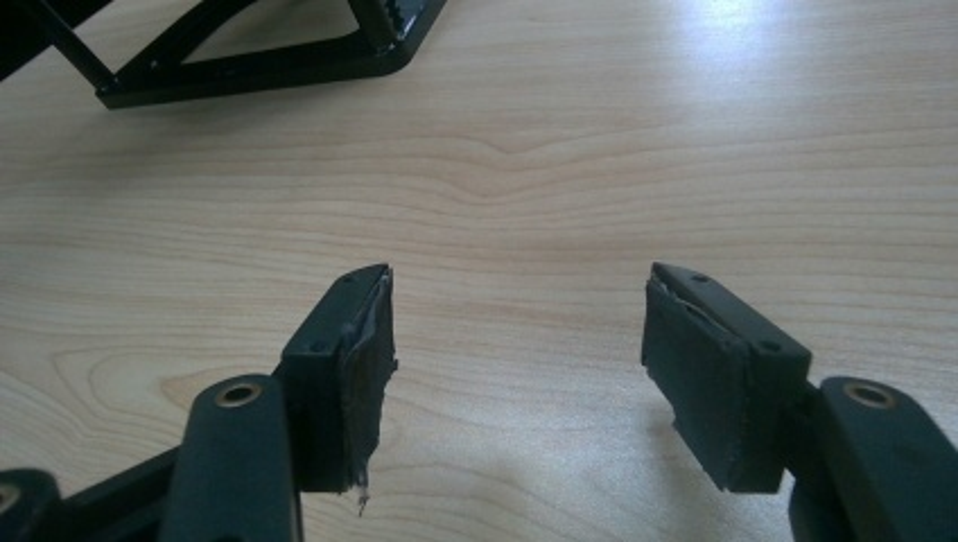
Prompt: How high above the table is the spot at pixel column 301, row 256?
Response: About 0 mm

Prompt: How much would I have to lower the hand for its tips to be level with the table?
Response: About 37 mm

